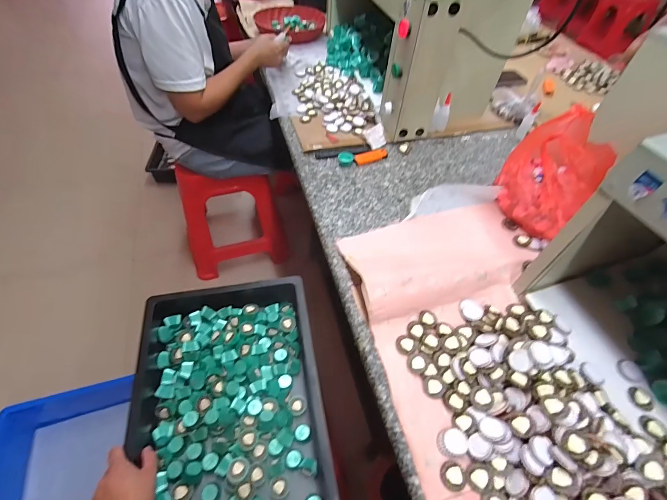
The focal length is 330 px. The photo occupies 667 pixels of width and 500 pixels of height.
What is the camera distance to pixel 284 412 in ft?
2.001

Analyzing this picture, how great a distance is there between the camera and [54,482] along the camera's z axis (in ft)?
3.139

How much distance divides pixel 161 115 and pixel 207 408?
0.788 metres

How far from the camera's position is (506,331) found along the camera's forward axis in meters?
0.463

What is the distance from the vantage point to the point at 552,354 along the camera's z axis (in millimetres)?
423

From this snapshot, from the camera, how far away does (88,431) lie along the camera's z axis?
1.068 meters

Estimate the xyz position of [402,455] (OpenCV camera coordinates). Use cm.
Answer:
(8.2, 24.4, 39.0)

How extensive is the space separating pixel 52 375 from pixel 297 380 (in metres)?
1.319

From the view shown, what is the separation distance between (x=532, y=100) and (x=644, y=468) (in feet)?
2.853

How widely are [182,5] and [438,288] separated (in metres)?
0.827

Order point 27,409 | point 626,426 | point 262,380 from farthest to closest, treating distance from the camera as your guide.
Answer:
point 27,409 → point 262,380 → point 626,426

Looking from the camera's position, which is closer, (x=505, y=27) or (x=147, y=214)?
(x=505, y=27)

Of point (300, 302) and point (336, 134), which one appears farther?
point (336, 134)

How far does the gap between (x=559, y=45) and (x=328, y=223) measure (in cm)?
127.8

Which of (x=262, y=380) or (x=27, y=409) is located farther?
(x=27, y=409)

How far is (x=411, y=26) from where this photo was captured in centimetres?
63.2

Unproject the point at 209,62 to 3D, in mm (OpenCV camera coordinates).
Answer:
(-330, -501, 878)

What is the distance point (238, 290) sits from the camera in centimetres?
71.8

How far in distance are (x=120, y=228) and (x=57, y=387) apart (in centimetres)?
68.8

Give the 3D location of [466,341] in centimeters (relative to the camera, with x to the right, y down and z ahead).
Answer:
(18.7, 12.8, 46.3)

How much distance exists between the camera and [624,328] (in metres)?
0.495

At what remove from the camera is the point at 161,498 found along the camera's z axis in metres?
0.528

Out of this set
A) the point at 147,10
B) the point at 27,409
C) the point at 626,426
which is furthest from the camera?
the point at 27,409
